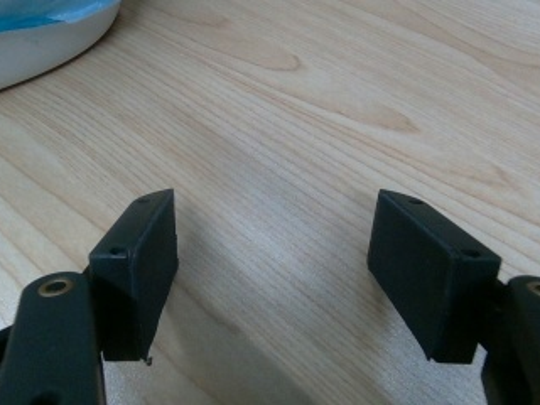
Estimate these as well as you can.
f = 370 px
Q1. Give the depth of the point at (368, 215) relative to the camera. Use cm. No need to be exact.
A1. 12

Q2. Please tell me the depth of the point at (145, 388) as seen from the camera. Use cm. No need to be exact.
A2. 9

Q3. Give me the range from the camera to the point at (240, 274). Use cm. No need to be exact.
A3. 11

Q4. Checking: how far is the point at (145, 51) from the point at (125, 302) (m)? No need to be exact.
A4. 0.13

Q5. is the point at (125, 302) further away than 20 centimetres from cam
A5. no

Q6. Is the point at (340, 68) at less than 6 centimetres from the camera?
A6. no

